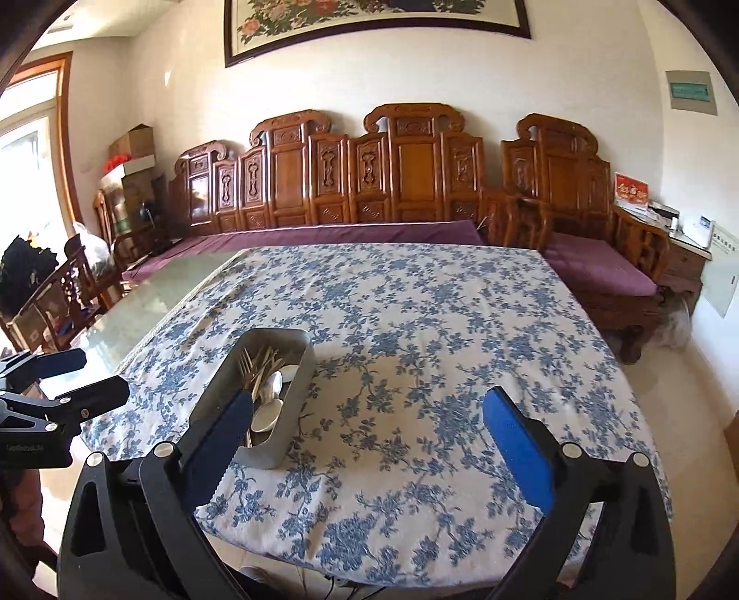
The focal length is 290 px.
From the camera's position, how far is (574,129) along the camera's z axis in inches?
38.98

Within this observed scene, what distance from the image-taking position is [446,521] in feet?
0.73

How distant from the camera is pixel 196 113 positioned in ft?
4.38

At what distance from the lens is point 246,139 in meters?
1.42

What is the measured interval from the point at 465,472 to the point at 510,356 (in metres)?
0.22

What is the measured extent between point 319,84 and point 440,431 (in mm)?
1702

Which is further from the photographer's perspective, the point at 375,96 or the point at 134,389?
the point at 375,96

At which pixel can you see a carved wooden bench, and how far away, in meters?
(396,175), 1.336 meters

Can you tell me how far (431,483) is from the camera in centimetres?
26.3

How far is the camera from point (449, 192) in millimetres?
1310

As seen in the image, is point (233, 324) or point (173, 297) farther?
point (173, 297)

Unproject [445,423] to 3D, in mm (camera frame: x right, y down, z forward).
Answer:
(97, 141, 329)

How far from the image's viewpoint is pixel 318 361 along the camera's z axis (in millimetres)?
444

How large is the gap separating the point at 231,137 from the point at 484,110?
4.967 feet

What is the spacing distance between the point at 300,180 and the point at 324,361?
1320mm

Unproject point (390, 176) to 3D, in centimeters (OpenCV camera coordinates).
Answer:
(11.4, -69.4, 134.5)

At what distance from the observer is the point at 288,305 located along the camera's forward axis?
58.7cm

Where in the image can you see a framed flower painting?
[369, 23]

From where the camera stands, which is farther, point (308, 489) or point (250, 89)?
point (250, 89)
